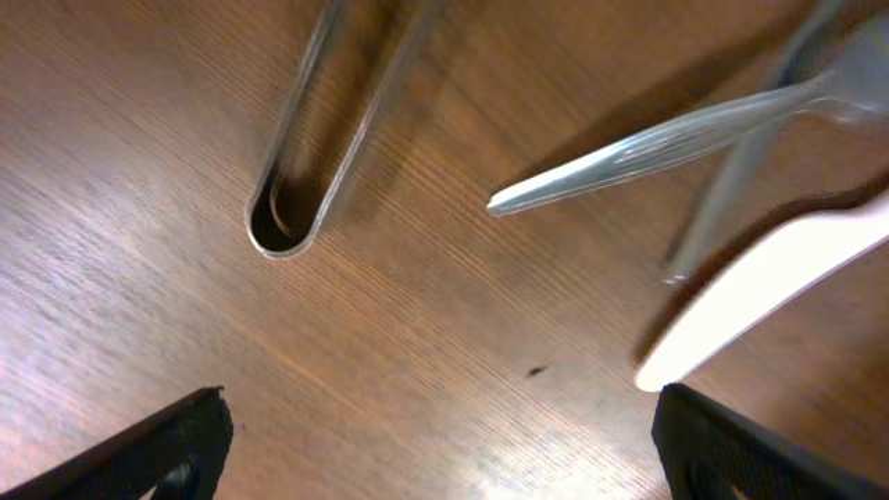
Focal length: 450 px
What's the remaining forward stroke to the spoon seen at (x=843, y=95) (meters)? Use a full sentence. Measured along the approach axis, the fingertips are short of the spoon seen at (x=843, y=95) by 0.063 meters.
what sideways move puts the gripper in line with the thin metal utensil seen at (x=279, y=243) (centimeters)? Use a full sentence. The left-right offset of the thin metal utensil seen at (x=279, y=243) with respect to the end effector is 5.7 centimeters to the left.
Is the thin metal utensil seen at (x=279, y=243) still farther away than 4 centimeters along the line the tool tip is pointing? yes
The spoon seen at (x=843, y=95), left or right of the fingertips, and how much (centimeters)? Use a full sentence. To line the gripper up with the spoon seen at (x=843, y=95), it needs to move 11.4 centimeters to the right.
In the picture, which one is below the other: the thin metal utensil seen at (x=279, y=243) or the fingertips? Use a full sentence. In the picture, the fingertips are below the thin metal utensil seen at (x=279, y=243).
